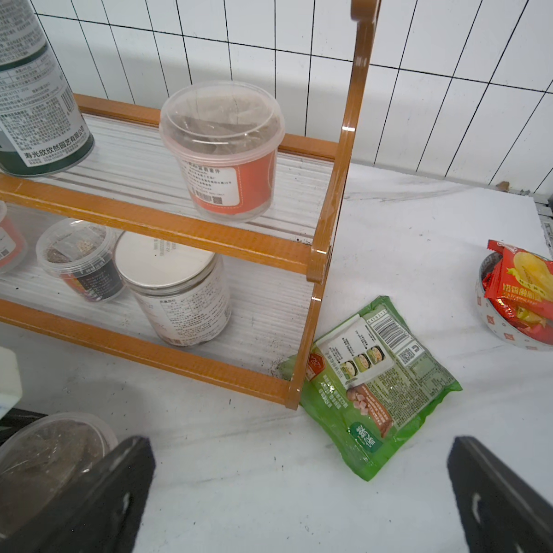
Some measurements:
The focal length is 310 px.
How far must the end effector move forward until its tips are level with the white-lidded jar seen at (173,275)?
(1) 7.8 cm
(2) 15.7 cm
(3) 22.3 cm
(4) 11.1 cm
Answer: (2)
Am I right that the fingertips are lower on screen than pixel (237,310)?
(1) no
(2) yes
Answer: (2)
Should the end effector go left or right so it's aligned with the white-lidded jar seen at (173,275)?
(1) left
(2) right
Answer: (1)
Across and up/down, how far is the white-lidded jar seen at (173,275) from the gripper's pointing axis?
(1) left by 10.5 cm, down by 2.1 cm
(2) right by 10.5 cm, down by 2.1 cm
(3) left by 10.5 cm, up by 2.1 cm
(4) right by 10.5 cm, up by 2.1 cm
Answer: (1)
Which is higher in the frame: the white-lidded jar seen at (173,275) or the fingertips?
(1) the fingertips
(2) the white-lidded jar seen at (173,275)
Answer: (2)
